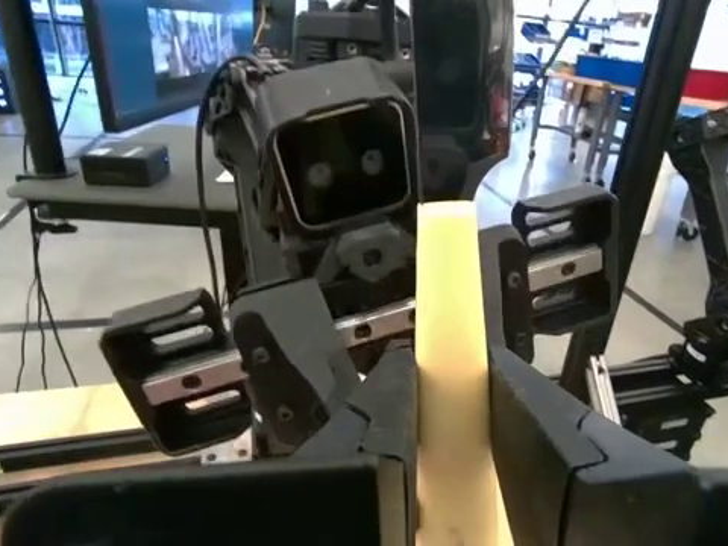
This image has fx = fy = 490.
- how far the point at column 211, row 53 from the pale-yellow flat bar at pixel column 452, row 349
- Around 1.049 meters
- Check whether the distance from the camera to the pale-yellow flat bar at pixel column 452, row 349 is below 0.2 meters. Return a boolean.
- True
- Compare the depth of the point at column 342, row 173 and the point at column 211, row 53. Which is farther?
- The point at column 211, row 53
- Where along the depth axis is the point at column 281, row 109, counting from the camera?
- Around 0.157 meters
